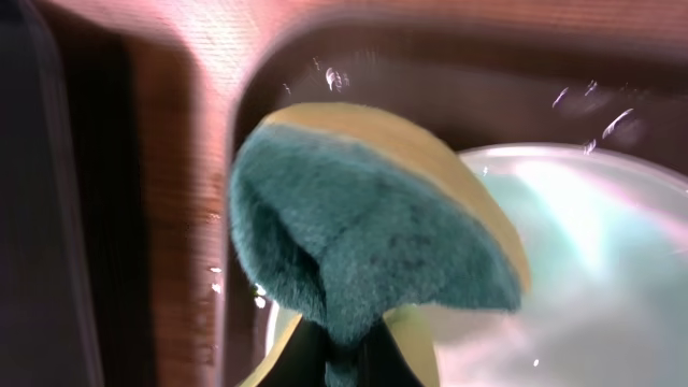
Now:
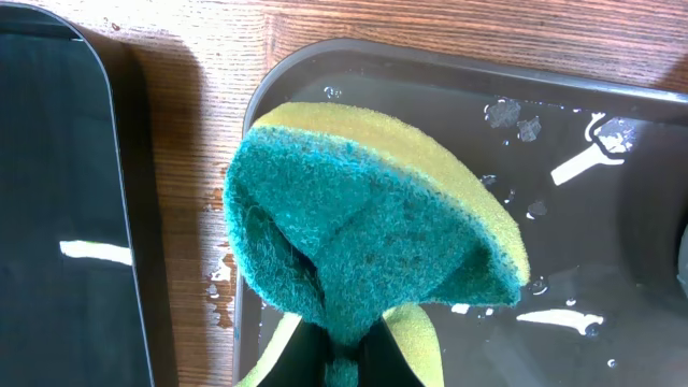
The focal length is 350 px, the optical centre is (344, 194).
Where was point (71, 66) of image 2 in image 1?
[61, 56]
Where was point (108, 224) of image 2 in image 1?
[94, 233]
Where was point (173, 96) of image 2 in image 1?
[162, 88]
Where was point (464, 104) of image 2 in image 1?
[522, 94]
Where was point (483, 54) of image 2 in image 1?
[549, 23]
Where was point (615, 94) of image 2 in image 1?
out of view
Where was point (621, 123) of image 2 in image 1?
out of view
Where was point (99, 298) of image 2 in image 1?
[85, 316]
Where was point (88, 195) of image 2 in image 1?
[76, 199]
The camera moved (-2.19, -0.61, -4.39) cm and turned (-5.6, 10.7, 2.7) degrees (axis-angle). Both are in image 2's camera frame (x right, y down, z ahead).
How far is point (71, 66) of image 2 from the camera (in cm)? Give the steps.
Match in image 1: (61, 56)
Lens distortion: small
With the camera's turn undone = (61, 56) rotated by (5.6, -10.7, -2.7) degrees = (-97, -1)
Parallax in x = -97 − 71 = -168 px
Pixels from centre = -97 − 344 = -441 px
Depth = (focal length × move right − pixels from centre × move ahead) / parallax = (350 × (-2.19) − (-441) × (-4.39)) / (-168) = (-766.5 − 1935.99) / (-168) = -2702.49 / (-168) = 16.1 cm
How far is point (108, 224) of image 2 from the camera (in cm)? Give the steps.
Match in image 1: (94, 233)
Lens distortion: small
With the camera's turn undone = (94, 233) rotated by (5.6, -10.7, -2.7) degrees = (-17, 218)
Parallax in x = -17 − 108 = -125 px
Pixels from centre = -17 − 344 = -361 px
Depth = (focal length × move right − pixels from centre × move ahead) / parallax = (350 × (-2.19) − (-361) × (-4.39)) / (-125) = (-766.5 − 1584.79) / (-125) = -2351.29 / (-125) = 18.8 cm
